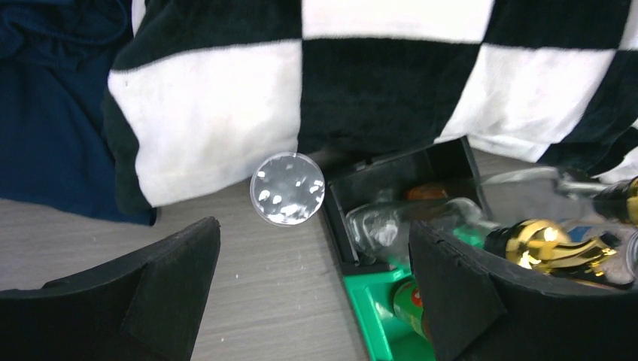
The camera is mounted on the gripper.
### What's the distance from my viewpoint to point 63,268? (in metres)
about 0.346 metres

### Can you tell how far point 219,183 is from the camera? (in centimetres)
about 31.9 centimetres

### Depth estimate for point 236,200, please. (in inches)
about 15.3 inches

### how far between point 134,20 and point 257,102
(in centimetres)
about 17.2 centimetres

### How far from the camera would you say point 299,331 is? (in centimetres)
about 39.3 centimetres

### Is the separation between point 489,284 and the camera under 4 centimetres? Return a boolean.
false

